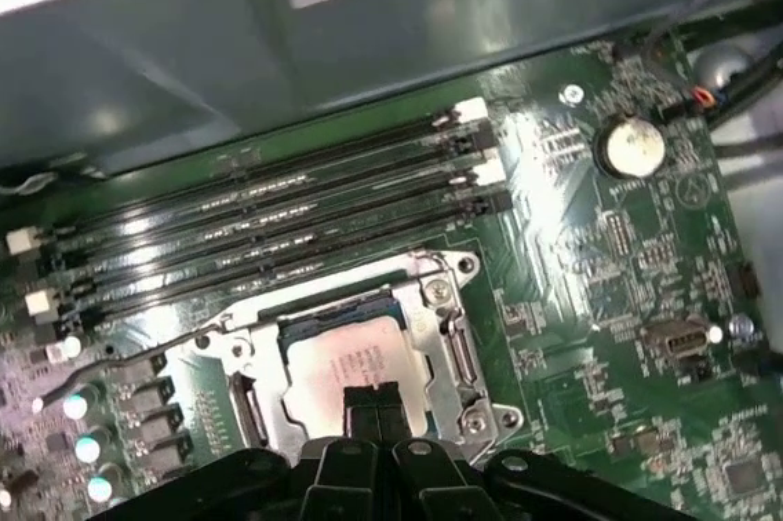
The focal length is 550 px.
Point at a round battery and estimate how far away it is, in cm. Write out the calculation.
Position in the image: (630, 145)
Opposite edges: (593, 146), (665, 146)
Size in pixels = 665 - 593 = 72 px
True size ≈ 2.3 cm
Distance = focal length * true size / size in pixels = 550 * 2.3 / 72 = 17.6 cm
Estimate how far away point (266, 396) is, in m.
0.182
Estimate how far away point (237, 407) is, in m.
0.182
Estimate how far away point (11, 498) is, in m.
0.176
